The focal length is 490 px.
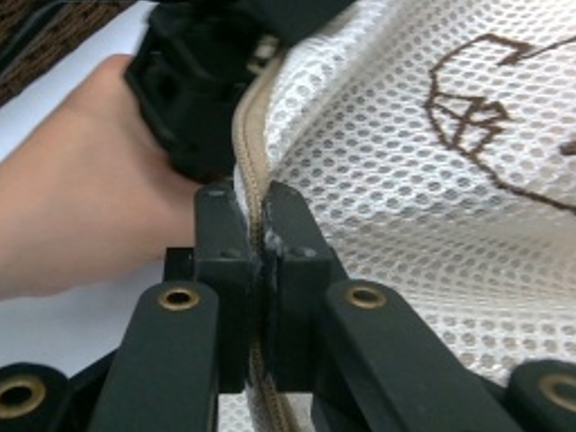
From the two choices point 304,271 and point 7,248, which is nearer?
point 304,271

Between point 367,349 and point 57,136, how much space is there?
0.14 meters

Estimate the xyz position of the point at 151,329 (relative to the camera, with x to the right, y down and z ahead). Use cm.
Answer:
(-1.8, 1.5, 6.4)

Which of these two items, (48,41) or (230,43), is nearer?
(230,43)

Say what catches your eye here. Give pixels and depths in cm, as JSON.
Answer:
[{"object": "brown stitched emblem", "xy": [550, 129], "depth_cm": 18.1}]

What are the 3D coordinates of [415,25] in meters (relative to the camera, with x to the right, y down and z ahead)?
(0.044, -0.067, 0.178)

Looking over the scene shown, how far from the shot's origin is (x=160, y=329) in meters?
0.06

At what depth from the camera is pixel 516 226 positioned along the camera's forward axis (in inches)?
6.92

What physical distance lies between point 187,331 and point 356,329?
23mm

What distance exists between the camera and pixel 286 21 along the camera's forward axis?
136 mm

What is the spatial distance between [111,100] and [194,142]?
47 millimetres

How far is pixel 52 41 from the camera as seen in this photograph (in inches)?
12.95

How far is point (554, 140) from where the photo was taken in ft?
0.59

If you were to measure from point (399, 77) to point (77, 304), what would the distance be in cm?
17.9

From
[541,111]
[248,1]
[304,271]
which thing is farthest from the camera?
[541,111]

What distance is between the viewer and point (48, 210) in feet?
0.54

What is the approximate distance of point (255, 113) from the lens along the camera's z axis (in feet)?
0.41

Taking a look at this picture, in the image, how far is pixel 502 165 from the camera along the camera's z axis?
17.6 cm
